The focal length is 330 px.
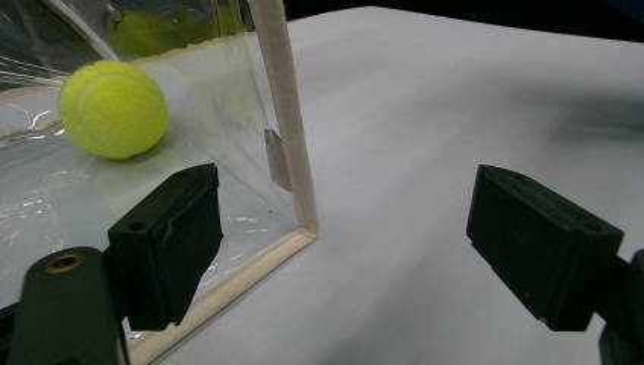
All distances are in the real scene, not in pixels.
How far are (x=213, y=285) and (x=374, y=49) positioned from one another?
1.281 feet

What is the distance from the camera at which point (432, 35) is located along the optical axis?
0.50 meters

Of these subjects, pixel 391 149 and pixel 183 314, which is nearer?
pixel 183 314

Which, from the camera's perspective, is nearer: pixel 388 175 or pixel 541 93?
pixel 388 175

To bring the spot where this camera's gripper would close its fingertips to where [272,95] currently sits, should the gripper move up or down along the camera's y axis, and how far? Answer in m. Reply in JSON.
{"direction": "up", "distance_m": 0.038}

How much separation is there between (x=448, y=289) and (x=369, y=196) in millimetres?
74

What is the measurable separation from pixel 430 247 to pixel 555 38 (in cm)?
48.3

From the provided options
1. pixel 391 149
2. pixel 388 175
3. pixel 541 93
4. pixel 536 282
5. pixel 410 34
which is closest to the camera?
pixel 536 282

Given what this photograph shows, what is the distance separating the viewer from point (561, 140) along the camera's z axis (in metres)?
0.26

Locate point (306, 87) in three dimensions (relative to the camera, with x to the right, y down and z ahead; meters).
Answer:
(-0.017, -0.100, 0.347)

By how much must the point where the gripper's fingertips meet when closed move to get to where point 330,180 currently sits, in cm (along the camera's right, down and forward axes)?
(-0.4, -0.4, 11.2)

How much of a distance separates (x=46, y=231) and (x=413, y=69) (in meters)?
0.37

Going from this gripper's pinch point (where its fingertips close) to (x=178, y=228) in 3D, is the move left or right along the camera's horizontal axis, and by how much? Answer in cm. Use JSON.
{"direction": "left", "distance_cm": 4.3}

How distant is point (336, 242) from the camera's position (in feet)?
0.59

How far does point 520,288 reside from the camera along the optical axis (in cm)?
8.0

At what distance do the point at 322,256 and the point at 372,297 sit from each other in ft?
0.11

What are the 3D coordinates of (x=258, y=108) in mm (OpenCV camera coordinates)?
(-33, -38, 170)

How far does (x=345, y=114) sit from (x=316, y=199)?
118 millimetres

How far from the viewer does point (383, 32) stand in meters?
0.52

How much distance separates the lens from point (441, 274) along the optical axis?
6.45 inches

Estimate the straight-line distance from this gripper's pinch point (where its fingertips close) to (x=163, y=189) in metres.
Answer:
0.06

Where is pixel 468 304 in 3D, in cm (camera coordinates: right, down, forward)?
(6.7, 5.6, 15.1)

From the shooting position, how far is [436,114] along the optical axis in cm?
29.7

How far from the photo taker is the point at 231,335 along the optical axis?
0.14 metres

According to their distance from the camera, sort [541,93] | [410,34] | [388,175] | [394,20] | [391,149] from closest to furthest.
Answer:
[388,175]
[391,149]
[541,93]
[410,34]
[394,20]

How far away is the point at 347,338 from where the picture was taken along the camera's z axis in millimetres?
139

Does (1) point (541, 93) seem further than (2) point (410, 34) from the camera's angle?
No
